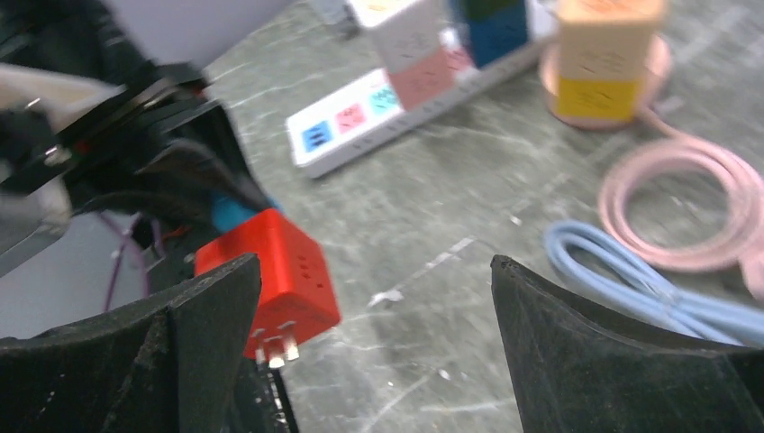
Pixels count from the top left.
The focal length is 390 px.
How big is the sideways gap from the hand to the blue block at (492, 36), and which way? Report lengths in centimeters. Digits only. Use signs: + is right. Answer: 10.0
Between the pink cube at (422, 81) and the red plug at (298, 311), which sits closer to the tool tip? Answer: red plug
Say the depth of the blue block at (492, 36). Report lengths in centimeters. Digits only. Answer: 35.8
